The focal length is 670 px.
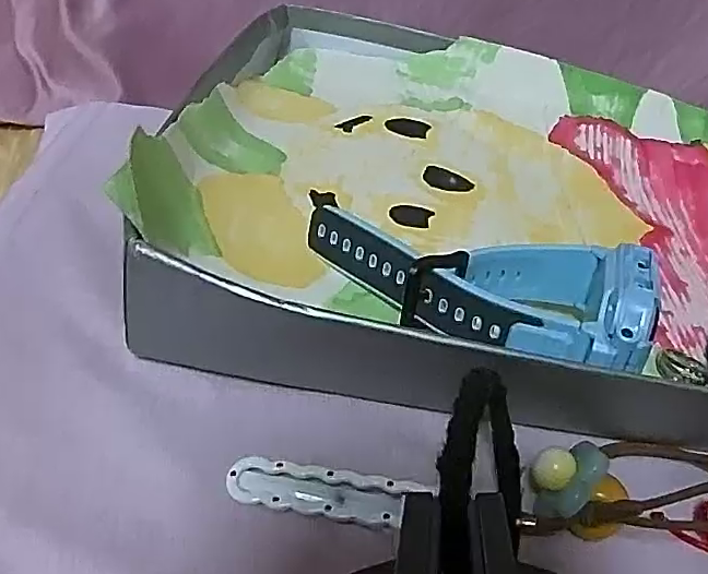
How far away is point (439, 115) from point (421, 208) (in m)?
0.096

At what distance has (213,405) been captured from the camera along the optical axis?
0.173m

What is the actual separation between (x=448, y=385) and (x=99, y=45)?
686mm

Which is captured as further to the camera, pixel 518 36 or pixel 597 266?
pixel 518 36

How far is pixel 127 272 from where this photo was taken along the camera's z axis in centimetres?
16.3

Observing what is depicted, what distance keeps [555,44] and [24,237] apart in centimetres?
91.4

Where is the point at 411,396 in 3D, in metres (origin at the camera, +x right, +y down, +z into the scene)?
(0.015, 0.029, 0.179)

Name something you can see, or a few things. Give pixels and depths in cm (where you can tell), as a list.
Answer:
- white hair clip (320,490): 15.7 cm
- black hair tie (479,414)

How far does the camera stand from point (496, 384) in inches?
6.08

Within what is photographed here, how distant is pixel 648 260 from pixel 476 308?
2.26 inches

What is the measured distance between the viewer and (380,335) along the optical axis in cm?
16.2

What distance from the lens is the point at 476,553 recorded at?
9.5cm

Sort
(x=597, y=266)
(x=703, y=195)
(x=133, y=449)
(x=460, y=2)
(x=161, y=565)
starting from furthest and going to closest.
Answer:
1. (x=460, y=2)
2. (x=703, y=195)
3. (x=597, y=266)
4. (x=133, y=449)
5. (x=161, y=565)

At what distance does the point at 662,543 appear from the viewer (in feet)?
0.532

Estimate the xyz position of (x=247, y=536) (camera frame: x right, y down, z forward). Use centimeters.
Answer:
(-2.5, 5.6, 14.5)

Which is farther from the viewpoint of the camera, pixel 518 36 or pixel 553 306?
pixel 518 36

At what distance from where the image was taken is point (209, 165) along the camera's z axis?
0.769ft

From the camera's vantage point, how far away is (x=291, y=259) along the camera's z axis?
22.0 centimetres
